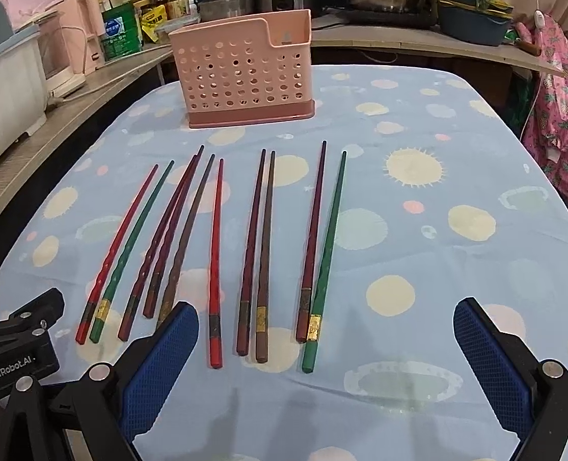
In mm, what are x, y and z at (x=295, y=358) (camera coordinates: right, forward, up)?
(6, 193, -83)

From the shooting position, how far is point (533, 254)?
0.684 feet

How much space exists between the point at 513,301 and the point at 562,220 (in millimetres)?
132

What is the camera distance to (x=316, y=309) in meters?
0.213

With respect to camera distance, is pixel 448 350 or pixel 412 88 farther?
pixel 412 88

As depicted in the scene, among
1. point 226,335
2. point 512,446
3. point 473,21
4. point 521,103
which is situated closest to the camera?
point 512,446

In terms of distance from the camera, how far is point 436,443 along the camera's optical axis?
13.6 centimetres

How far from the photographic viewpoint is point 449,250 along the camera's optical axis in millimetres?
230

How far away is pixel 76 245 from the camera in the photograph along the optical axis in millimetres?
296

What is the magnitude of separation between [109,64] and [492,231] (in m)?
0.921

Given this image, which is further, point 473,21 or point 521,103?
point 521,103

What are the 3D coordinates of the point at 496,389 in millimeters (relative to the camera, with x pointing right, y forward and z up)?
(59, 67, -47)

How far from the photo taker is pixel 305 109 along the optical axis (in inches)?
16.05

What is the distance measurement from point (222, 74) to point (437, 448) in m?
0.441

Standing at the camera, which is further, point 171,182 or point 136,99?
point 136,99

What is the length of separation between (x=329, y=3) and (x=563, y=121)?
3.261 ft

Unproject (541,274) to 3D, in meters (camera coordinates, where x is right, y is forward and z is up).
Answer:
(0.209, 0.195, -0.040)

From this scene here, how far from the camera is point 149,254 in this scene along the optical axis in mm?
268

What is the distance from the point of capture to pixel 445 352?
175mm

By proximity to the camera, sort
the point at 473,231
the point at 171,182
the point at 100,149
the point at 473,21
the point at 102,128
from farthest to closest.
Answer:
the point at 473,21
the point at 102,128
the point at 100,149
the point at 171,182
the point at 473,231

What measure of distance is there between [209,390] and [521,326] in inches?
8.64

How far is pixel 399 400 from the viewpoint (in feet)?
0.527

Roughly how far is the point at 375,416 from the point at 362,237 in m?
0.143
